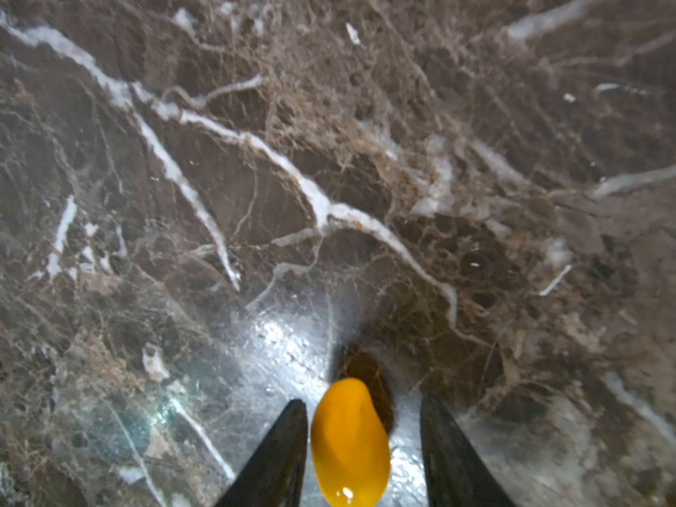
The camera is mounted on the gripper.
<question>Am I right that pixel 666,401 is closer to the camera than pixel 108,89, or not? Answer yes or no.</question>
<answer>Yes</answer>
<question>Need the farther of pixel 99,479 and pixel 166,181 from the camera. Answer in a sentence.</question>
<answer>I'd go with pixel 99,479.</answer>
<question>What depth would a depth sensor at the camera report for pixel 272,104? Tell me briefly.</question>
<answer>Roughly 4.3 in.</answer>
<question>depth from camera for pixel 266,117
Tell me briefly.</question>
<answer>Depth: 4.3 in.</answer>
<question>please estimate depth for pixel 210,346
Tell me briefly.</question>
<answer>Somewhere near 5.0 in.</answer>
